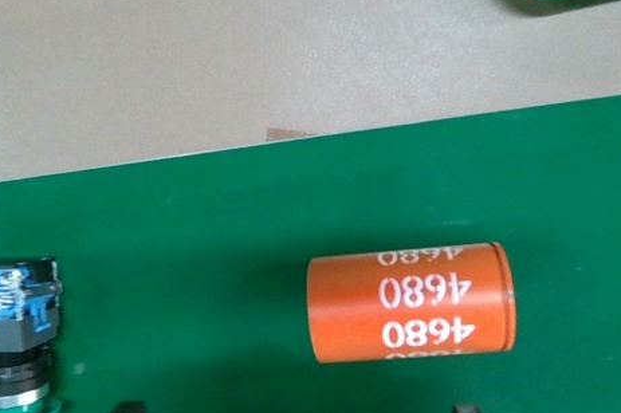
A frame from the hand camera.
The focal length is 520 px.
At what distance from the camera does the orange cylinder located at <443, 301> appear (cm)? approximately 19.1 centimetres
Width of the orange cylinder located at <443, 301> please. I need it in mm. approximately 42 millimetres
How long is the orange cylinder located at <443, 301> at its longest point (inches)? approximately 3.0 inches
